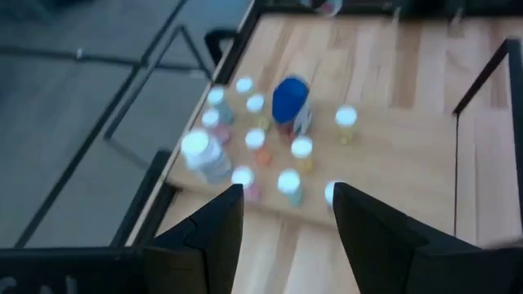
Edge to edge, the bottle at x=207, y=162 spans 53 millimeters.
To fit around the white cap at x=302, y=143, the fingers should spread 26 millimeters.
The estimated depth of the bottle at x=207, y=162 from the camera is 357 millimeters.
